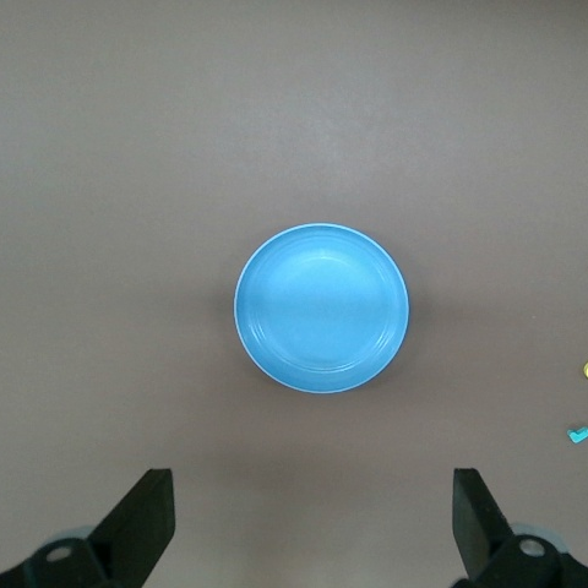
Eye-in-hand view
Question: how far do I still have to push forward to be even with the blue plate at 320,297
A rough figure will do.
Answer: 40 cm.

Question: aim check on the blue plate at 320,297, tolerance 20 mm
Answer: No.

